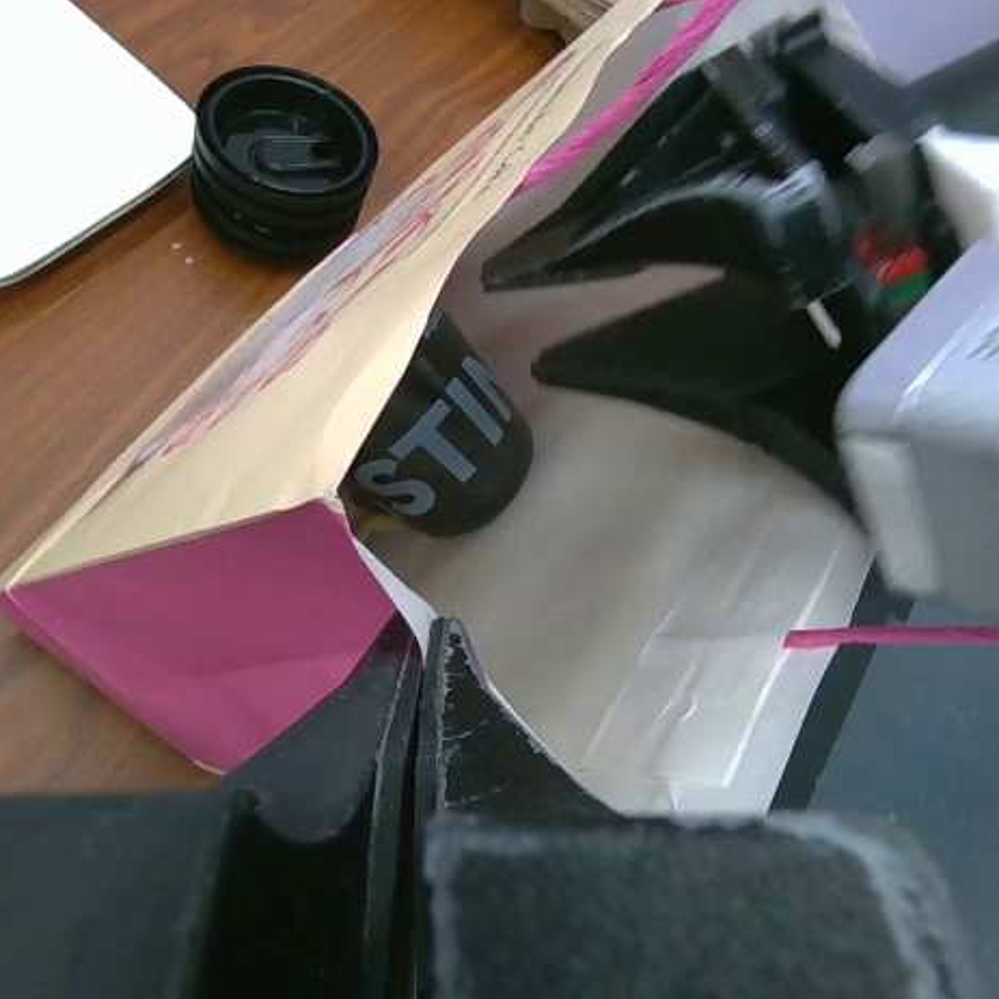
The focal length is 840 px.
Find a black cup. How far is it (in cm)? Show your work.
Location: (445, 458)
Edge pixels: (410, 525), (490, 374)
Size in the image = √((490 - 410)² + (525 - 374)²) = 171 px
True size ≈ 7.1 cm
Distance from the camera = focal length × true size / size in the image = 840 × 7.1 / 171 = 34.9 cm
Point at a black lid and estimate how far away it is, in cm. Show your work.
Location: (285, 147)
Edge pixels: (252, 255), (304, 74)
Size in the image = √((304 - 252)² + (255 - 74)²) = 188 px
True size ≈ 9.8 cm
Distance from the camera = focal length × true size / size in the image = 840 × 9.8 / 188 = 43.8 cm
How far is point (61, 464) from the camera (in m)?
0.385
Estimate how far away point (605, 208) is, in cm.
22.3
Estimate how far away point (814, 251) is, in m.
0.147
